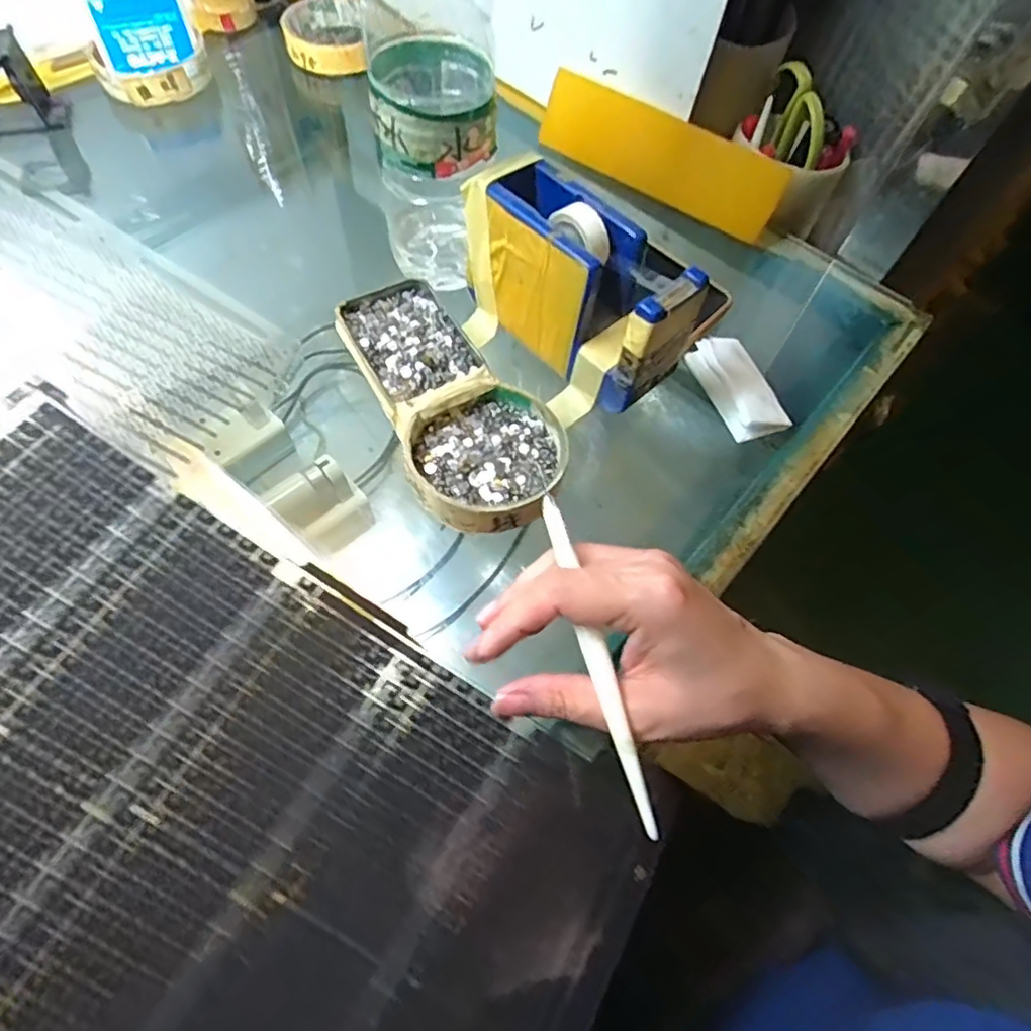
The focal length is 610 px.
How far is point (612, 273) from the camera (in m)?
0.307
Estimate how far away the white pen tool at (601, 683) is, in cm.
24.6
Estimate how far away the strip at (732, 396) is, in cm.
36.5
